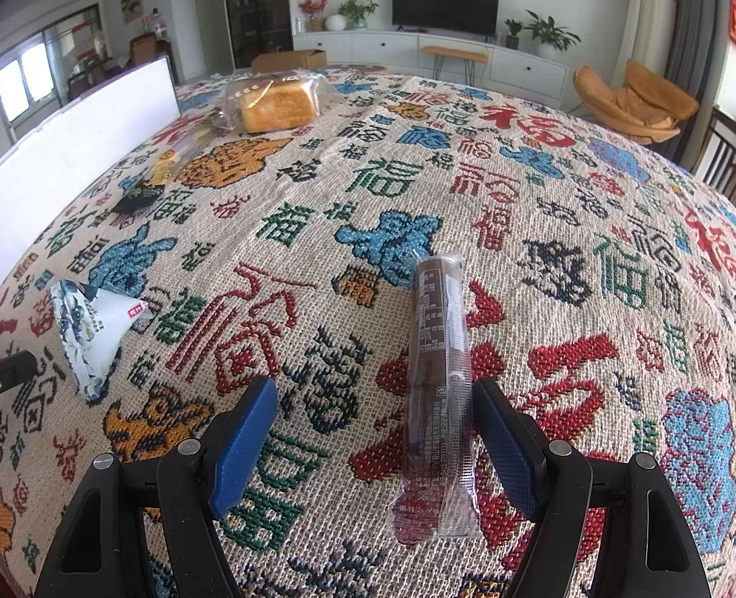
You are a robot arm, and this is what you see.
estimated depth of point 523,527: 3 inches
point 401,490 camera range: 4 inches
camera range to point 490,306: 6 inches
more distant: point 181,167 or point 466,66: point 466,66
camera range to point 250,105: 10 inches
